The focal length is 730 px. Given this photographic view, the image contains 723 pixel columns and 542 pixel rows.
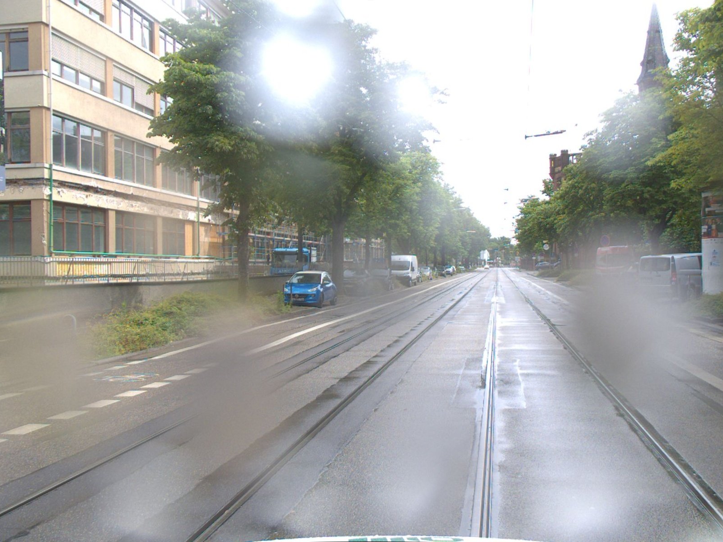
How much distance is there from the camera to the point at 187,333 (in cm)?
1769

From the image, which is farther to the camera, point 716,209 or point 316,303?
point 316,303

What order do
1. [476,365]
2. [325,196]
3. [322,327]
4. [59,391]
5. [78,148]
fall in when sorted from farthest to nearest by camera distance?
[78,148] > [325,196] > [322,327] > [476,365] > [59,391]

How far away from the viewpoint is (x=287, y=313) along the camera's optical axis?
25.3 m

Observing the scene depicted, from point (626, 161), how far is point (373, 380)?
125 ft

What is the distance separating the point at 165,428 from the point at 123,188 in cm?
3708

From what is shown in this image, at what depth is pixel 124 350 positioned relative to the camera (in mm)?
14757

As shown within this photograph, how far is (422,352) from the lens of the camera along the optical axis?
13.0 meters

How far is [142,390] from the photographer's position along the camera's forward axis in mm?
9843

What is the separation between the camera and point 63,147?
120 feet

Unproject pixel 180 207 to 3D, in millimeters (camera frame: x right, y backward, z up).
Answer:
(-12283, -49452, 4132)

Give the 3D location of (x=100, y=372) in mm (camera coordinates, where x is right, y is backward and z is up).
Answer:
(-4278, -12011, -1586)

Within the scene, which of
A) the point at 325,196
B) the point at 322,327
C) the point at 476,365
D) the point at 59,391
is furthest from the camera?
the point at 325,196

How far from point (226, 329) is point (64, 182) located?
2087cm

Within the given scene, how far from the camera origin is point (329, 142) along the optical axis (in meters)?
36.2

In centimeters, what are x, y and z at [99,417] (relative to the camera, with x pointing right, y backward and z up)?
(-282, -790, -151)

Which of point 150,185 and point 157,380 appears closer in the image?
point 157,380

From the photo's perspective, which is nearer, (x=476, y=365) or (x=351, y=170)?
(x=476, y=365)

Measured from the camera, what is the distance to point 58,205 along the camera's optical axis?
36.1 meters

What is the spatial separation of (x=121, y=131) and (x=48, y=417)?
36348mm

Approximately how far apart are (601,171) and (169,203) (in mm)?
27026

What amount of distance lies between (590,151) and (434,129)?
12.1 metres

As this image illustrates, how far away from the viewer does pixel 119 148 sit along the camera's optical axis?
4389cm
